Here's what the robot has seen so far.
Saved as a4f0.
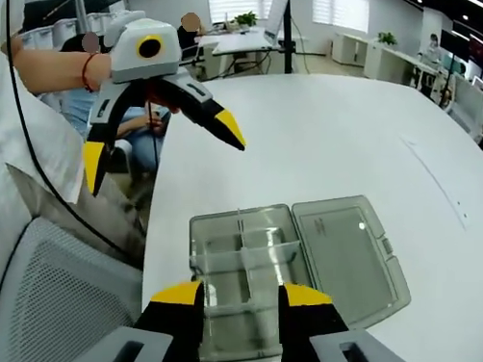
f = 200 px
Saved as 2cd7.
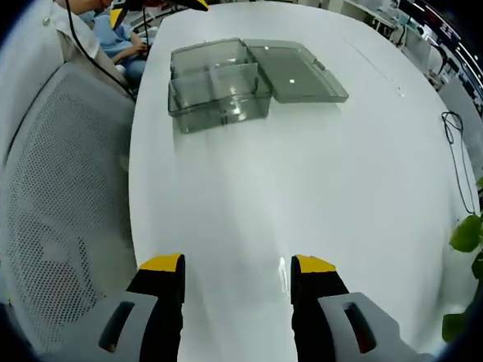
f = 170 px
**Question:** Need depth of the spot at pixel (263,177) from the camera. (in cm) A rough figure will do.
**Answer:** Roughly 18 cm.

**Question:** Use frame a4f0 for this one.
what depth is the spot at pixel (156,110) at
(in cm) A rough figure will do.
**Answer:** Roughly 100 cm.

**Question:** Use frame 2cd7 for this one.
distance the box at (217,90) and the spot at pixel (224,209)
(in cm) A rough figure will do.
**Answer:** Roughly 16 cm.

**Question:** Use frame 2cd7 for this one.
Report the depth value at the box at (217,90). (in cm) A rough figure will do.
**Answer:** Roughly 21 cm.

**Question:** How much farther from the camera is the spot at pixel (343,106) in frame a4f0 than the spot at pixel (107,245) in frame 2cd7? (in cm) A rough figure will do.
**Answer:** 36 cm.

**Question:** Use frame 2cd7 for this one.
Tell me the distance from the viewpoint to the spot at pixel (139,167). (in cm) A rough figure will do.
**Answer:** Roughly 19 cm.

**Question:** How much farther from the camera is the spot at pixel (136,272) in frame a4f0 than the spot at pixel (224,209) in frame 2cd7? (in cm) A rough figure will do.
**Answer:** 5 cm.

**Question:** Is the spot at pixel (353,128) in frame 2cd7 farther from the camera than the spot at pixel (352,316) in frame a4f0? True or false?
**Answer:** True.

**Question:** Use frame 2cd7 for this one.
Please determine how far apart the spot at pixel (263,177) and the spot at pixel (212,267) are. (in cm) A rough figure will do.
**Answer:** Roughly 11 cm.

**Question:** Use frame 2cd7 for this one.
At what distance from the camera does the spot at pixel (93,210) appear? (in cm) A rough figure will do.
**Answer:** Roughly 14 cm.

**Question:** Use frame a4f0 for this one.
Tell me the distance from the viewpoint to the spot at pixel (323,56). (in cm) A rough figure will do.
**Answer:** Roughly 401 cm.

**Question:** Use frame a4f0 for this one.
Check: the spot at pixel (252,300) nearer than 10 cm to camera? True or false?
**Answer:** False.

